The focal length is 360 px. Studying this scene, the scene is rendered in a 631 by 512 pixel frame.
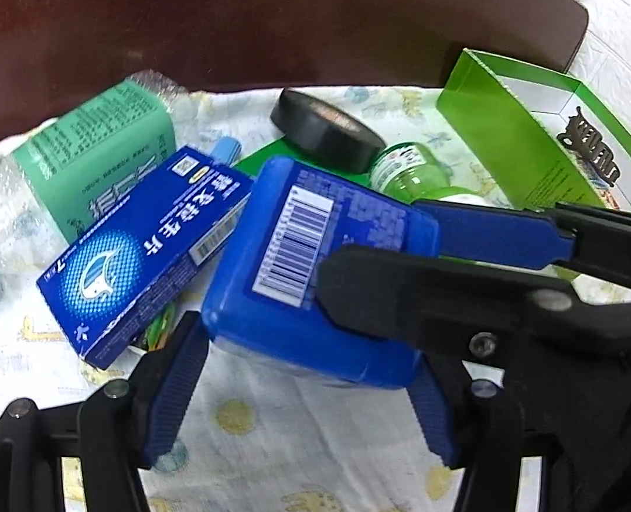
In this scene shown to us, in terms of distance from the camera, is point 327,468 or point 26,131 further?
point 26,131

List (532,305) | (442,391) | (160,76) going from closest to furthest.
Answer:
(532,305) < (442,391) < (160,76)

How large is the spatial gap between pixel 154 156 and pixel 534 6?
0.36m

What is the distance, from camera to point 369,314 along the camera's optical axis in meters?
0.07

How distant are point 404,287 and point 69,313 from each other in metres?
0.13

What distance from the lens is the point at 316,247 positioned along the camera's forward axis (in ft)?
0.29

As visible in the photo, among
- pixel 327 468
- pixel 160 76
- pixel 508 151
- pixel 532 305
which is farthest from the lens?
pixel 508 151

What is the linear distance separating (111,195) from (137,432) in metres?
0.12

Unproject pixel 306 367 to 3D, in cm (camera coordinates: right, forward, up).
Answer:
(-0.2, 8.3, -2.6)

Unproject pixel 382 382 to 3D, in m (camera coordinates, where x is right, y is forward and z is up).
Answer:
(0.017, 0.084, -0.032)

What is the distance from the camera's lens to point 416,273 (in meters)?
0.07

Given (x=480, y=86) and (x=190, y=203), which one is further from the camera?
(x=480, y=86)

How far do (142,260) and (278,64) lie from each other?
0.520 ft

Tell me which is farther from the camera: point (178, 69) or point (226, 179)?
point (178, 69)

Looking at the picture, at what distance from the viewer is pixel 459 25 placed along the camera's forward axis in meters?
0.24

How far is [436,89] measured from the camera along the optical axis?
11.48 inches

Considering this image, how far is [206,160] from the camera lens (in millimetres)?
163

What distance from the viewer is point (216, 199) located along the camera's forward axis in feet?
0.49

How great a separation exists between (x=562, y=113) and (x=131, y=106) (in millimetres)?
534

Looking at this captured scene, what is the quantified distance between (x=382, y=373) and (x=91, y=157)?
0.466 feet

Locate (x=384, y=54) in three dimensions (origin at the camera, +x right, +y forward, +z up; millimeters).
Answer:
(54, 240, 153)

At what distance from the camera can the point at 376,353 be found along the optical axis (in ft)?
0.27

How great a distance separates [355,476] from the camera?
0.443 feet
